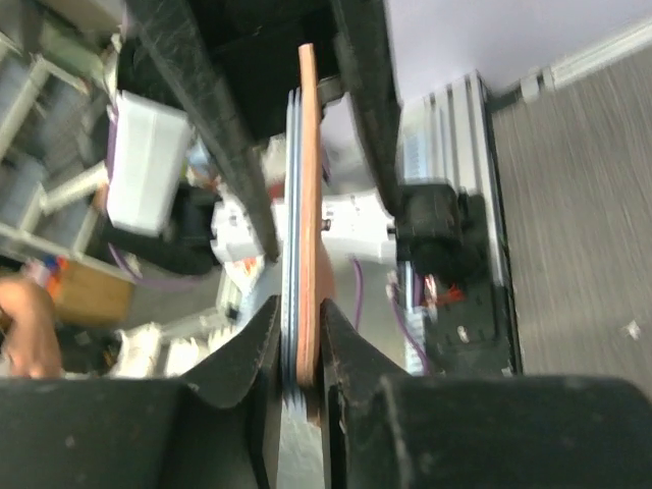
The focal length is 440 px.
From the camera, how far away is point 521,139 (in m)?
0.558

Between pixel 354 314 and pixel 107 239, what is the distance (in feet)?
1.134

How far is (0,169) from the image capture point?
324.6 centimetres

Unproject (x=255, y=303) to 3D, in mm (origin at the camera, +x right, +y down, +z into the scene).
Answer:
(-131, 108, 806)

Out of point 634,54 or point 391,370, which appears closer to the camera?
point 391,370

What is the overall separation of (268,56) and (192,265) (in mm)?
324

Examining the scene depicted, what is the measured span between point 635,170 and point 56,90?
431.8 centimetres

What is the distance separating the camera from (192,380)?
0.246 ft

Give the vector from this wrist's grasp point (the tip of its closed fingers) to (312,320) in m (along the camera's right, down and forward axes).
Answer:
(0.006, -0.003, -0.049)

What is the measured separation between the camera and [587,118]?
1.666 feet

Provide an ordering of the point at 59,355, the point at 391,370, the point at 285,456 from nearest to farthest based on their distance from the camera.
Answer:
the point at 391,370, the point at 285,456, the point at 59,355

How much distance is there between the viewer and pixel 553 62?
0.642 metres

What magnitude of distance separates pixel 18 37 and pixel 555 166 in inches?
169.92

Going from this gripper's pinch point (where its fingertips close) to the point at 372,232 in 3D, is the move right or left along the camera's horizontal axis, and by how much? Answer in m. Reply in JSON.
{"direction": "right", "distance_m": 0.055}

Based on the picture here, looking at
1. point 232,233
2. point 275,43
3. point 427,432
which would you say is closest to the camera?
point 427,432

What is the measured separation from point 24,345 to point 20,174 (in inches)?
127.61

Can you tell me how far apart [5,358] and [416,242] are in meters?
0.769

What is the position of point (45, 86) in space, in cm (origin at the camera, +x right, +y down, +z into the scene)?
(-236.7, -133.5, 360.3)

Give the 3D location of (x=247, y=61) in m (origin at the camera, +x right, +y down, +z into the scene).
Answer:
(-0.033, -0.075, 0.180)

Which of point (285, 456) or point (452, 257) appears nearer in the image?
point (452, 257)

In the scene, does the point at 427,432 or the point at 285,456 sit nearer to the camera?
the point at 427,432

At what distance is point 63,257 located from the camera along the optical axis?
3.297 metres

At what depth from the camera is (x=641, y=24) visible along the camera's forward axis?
52.9 cm

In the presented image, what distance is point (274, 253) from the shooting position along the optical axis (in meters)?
0.158

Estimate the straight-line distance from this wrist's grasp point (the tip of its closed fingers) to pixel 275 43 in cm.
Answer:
10.6

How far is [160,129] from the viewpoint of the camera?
32.4 cm

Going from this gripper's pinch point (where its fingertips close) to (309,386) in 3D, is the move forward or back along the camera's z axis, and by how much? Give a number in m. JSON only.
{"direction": "back", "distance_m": 0.052}
